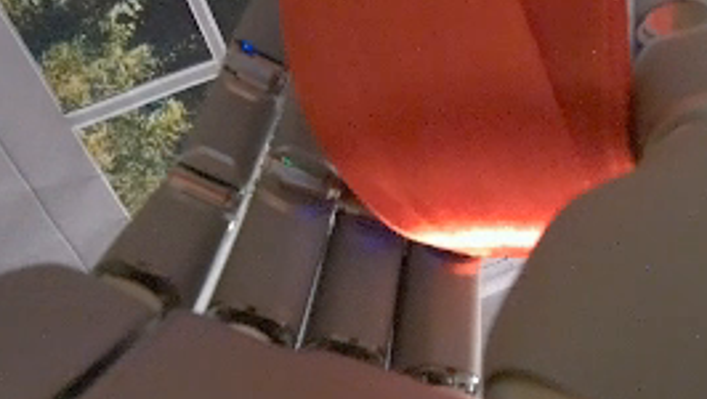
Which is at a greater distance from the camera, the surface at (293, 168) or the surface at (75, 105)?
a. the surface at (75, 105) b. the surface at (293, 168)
a

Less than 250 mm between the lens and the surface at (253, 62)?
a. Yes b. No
a

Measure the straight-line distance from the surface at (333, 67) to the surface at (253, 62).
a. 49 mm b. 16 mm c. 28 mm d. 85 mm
c

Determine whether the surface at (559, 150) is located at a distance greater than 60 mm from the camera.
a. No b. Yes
b

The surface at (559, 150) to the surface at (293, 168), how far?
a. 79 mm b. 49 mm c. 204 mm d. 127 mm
b

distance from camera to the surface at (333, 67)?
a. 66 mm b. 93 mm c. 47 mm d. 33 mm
b

